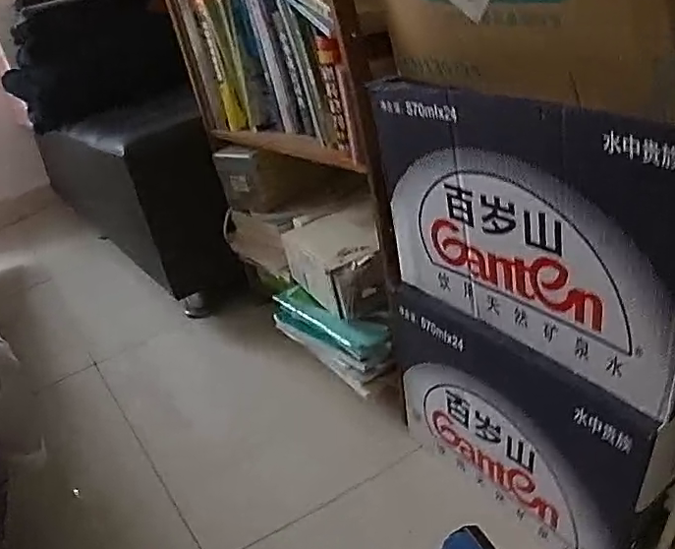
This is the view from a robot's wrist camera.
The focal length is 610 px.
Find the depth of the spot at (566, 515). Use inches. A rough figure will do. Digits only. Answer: 22
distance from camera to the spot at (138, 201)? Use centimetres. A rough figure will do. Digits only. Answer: 107
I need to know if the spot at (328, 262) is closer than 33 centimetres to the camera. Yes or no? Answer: No
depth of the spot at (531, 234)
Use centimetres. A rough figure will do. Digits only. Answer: 51
